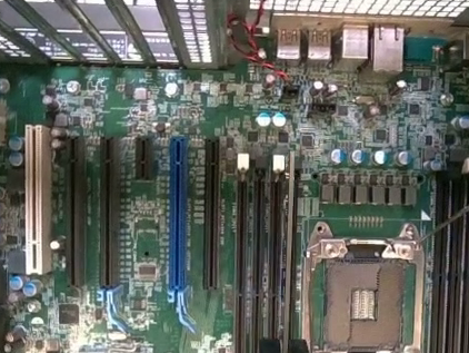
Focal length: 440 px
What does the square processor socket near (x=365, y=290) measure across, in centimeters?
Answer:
5 cm
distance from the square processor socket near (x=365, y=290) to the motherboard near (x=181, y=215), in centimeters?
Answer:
12 cm
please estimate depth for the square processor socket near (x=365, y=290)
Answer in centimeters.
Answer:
27 cm
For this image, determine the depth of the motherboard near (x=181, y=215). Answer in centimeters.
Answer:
26 cm
